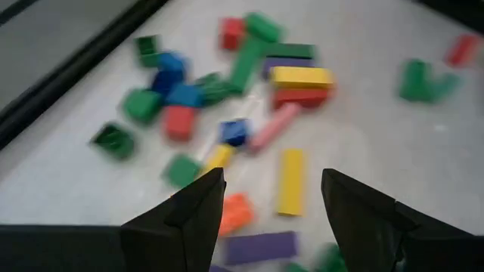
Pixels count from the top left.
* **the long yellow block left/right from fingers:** right 4.3 centimetres
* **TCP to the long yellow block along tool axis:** 14.7 centimetres
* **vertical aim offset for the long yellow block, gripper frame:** down 8.5 centimetres
